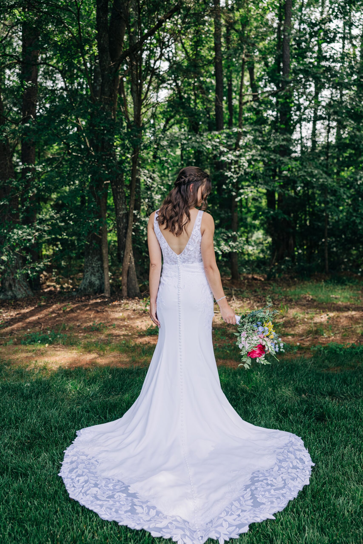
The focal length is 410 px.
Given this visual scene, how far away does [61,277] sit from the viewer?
12.9m

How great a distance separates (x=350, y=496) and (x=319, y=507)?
0.26 m

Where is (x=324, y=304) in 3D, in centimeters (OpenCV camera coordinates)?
(360, 81, 1026)

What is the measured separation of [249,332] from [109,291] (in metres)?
7.32

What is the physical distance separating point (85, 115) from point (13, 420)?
616 cm

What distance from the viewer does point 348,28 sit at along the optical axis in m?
11.7

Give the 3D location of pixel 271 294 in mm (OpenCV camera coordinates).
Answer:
(2517, 641, 11438)

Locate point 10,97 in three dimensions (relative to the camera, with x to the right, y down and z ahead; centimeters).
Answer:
(-459, -469, 1092)

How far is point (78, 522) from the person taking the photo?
258 cm

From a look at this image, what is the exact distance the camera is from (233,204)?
12.3 m

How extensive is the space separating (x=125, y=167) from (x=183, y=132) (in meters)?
1.84

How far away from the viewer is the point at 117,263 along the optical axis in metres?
13.2

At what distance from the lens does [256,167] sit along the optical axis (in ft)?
37.8

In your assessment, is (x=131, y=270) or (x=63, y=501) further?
(x=131, y=270)

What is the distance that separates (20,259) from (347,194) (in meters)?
9.30

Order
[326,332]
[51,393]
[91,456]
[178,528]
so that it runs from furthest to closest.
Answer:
[326,332]
[51,393]
[91,456]
[178,528]

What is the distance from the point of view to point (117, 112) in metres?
9.17

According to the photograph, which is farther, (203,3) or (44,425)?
(203,3)

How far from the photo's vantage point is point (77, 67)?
884 cm

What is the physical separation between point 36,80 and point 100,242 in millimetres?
4493

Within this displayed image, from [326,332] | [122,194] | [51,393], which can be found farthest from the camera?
[122,194]

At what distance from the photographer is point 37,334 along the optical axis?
7637 millimetres

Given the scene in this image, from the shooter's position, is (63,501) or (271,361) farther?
(271,361)
